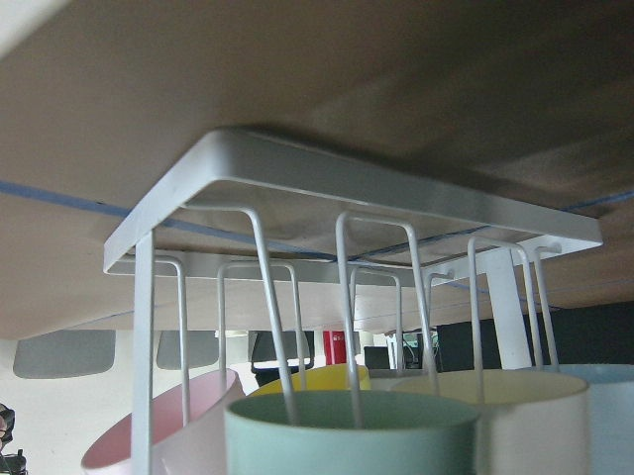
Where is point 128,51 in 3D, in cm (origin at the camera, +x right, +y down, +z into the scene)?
(-3.8, -3.8, 9.3)

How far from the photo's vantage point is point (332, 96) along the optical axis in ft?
0.38

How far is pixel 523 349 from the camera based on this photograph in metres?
0.28

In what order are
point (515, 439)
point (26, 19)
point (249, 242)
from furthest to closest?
point (249, 242)
point (515, 439)
point (26, 19)

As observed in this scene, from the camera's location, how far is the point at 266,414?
0.490ft

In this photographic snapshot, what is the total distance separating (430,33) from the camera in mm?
96

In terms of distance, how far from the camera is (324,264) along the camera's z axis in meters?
0.30

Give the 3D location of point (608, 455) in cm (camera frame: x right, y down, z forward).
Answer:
(12.3, 9.1, 19.2)

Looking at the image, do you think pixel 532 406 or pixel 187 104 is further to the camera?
pixel 532 406

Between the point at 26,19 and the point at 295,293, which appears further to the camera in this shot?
the point at 295,293

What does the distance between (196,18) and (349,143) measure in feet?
0.21

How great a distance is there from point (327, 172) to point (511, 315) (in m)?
0.20

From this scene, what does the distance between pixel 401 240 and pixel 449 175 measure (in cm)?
9.5

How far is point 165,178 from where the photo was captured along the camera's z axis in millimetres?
148

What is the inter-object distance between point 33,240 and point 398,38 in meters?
0.19

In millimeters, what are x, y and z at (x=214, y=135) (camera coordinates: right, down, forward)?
(-28, -28, 124)

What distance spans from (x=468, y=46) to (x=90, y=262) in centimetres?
22.3

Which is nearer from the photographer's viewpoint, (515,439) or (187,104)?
(187,104)

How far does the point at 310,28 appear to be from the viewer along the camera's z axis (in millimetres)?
92

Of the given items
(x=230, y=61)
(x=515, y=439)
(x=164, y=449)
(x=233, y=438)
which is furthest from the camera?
(x=164, y=449)

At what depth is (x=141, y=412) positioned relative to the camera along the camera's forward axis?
15.5 cm

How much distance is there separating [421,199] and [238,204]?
0.07 m

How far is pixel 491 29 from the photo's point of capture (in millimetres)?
96
